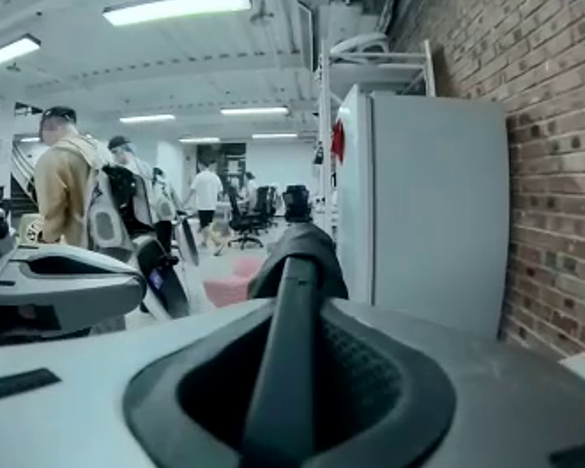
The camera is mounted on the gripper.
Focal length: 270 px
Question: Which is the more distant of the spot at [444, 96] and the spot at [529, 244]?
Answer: spot at [444, 96]

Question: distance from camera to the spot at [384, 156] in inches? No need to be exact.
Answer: 29

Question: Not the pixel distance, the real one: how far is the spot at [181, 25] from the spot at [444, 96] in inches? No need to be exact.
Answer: 102

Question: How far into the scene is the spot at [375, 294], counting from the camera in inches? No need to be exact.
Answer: 33

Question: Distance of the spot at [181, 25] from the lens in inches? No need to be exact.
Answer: 81

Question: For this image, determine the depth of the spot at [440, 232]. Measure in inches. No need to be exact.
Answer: 31

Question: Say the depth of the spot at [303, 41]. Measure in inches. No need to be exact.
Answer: 82

